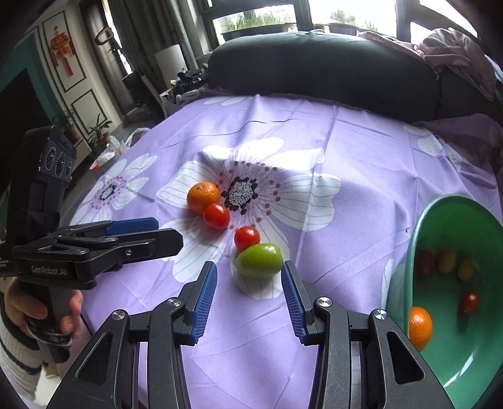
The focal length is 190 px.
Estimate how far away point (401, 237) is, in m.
0.17
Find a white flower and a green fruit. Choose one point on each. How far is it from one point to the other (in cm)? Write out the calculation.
White flower: at (255, 188), depth ≈ 23.5 cm
Green fruit: at (259, 261), depth ≈ 16.6 cm
Gap across the image ≈ 7.4 cm
Depth gap = 23.5 - 16.6 = 6.9 cm
Distance = √(gap across the image² + depth gap²) = √(7.4² + 6.9²) = 10.1 cm
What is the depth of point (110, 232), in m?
0.15
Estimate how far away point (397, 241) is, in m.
0.17
